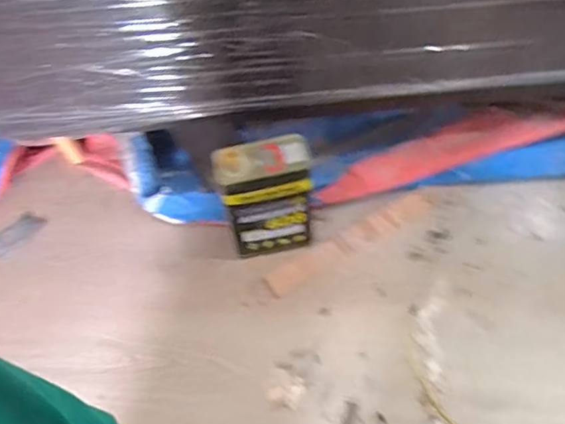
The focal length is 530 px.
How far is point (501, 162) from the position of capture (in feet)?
3.83

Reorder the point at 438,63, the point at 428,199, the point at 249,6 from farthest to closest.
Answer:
the point at 428,199, the point at 438,63, the point at 249,6

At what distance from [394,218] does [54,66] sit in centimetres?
75.6

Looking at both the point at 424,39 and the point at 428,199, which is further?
the point at 428,199

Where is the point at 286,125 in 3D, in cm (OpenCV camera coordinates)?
(0.9, -20.6, 125.4)

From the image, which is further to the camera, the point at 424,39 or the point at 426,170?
the point at 426,170

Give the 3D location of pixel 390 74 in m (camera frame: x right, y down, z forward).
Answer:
(0.215, -0.275, 1.050)

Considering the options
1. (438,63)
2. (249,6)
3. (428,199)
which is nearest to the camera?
(249,6)

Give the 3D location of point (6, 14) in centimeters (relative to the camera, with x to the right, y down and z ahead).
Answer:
(-51.1, -36.6, 94.9)

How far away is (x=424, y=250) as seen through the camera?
3.569ft

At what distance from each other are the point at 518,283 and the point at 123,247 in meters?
0.82

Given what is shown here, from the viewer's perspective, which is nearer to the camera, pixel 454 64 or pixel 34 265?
pixel 454 64

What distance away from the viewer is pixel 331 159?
4.039 ft

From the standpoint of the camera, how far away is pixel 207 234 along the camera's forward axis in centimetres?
115.5

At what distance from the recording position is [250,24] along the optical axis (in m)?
0.95

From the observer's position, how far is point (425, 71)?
104.7 cm

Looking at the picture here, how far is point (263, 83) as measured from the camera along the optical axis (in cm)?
104.3

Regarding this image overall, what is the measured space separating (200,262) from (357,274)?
0.34 metres

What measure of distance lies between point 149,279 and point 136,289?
0.03m

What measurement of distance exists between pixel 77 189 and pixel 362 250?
28.08 inches

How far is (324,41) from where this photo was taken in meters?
0.99

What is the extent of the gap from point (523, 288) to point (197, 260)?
0.66 meters

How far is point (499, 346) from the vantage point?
0.98 m
